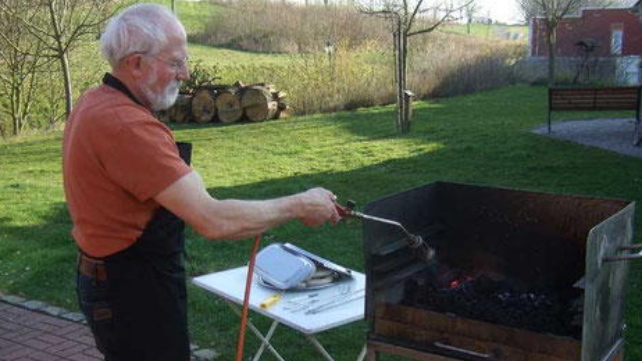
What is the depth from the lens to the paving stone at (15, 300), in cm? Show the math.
Edge pixels: (2, 296), (24, 303)
Actual size parallel to the image plane ~ 18.4 cm
Size in pixels = sqrt((24 - 2)**2 + (303 - 296)**2) = 23 px
Focal length ~ 700 px
Depth = focal length * actual size / size in pixels = 700 * 18.4 / 23 = 560.0 cm
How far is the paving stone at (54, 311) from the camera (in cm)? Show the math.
Edge pixels: (41, 307), (66, 314)
Actual size parallel to the image plane ~ 20.3 cm
Size in pixels = sqrt((66 - 41)**2 + (314 - 307)**2) = 26 px
Depth = focal length * actual size / size in pixels = 700 * 20.3 / 26 = 546.5 cm
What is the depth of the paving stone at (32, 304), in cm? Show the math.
Edge pixels: (21, 303), (45, 306)
Actual size parallel to the image plane ~ 20.0 cm
Size in pixels = sqrt((45 - 21)**2 + (306 - 303)**2) = 24 px
Depth = focal length * actual size / size in pixels = 700 * 20.0 / 24 = 583.3 cm
